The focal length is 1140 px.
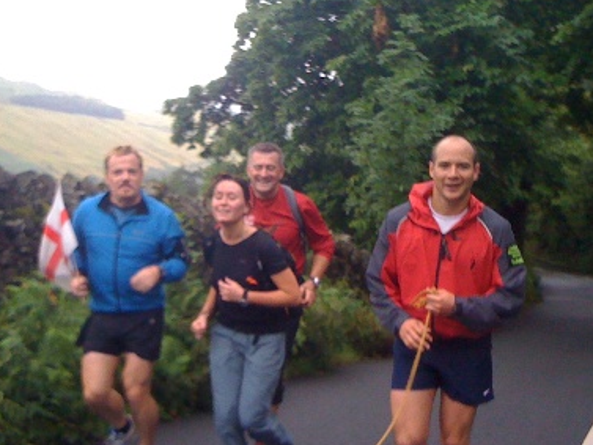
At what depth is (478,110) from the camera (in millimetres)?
22348

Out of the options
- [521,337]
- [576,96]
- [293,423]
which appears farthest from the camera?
[576,96]

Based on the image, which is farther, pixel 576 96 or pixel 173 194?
pixel 576 96

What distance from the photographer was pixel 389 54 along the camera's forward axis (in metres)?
20.6

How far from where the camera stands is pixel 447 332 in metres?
5.42

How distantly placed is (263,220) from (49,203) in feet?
11.7

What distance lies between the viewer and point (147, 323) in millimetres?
6906

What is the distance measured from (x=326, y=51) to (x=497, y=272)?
18.4 m

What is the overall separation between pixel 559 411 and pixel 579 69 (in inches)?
562

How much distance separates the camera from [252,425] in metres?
6.51

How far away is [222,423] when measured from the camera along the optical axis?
659cm

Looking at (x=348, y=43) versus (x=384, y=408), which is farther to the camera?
(x=348, y=43)

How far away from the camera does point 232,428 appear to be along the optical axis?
6.58 metres

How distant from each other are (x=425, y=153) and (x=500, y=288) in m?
14.5

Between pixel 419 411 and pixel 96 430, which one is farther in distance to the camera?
pixel 96 430

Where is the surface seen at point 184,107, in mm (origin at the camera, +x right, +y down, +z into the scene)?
(-2575, -2645, 26379)

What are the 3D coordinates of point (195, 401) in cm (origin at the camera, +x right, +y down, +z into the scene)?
(-88, 158, 997)

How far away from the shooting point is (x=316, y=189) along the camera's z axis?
2353 centimetres

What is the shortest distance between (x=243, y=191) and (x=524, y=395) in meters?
6.35

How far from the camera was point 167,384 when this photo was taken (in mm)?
9575

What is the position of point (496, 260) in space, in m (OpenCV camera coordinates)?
(0.93, 0.18, 5.43)

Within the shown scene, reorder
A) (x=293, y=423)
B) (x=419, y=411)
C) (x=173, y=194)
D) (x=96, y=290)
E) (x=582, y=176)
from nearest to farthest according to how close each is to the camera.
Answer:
(x=419, y=411) → (x=96, y=290) → (x=293, y=423) → (x=173, y=194) → (x=582, y=176)

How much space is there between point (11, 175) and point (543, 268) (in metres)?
56.4
